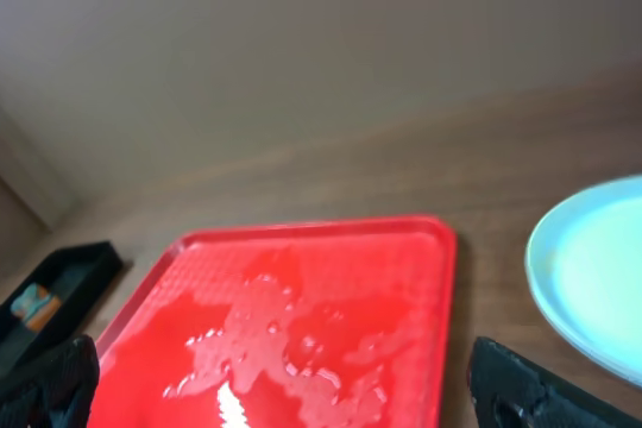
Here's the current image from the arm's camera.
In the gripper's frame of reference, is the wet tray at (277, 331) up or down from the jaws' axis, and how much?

down by 194 millimeters

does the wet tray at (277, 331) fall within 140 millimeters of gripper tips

no

